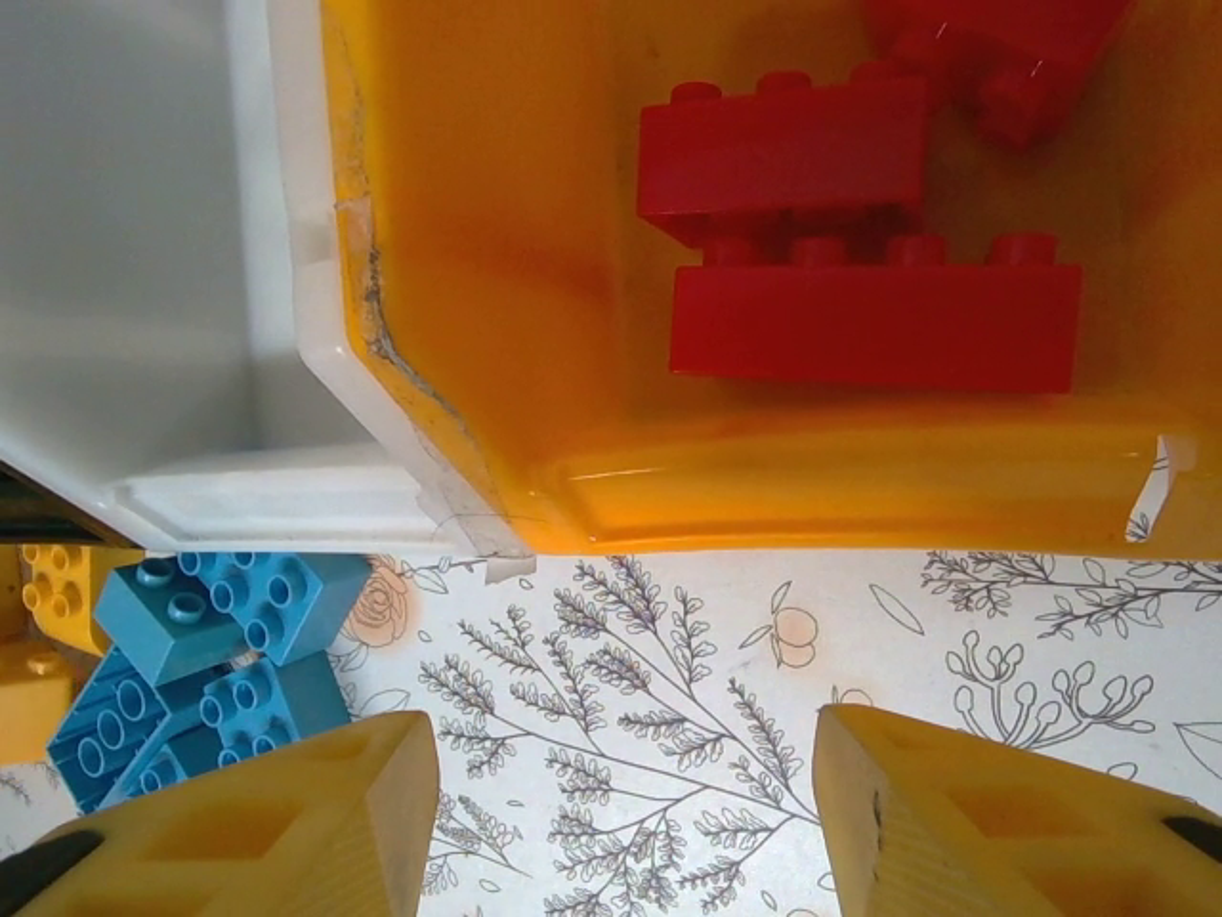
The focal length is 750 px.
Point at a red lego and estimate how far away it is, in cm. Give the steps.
Pixel: (913, 323)
Edge pixels: (674, 314), (1077, 314)
Apparent span = 1077 − 674 = 403 px
True span ≈ 6.3 cm
Distance = focal length × true span / apparent span = 750 × 6.3 / 403 = 11.7 cm
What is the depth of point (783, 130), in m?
0.123
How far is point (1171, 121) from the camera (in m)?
0.124
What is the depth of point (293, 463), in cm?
16.4
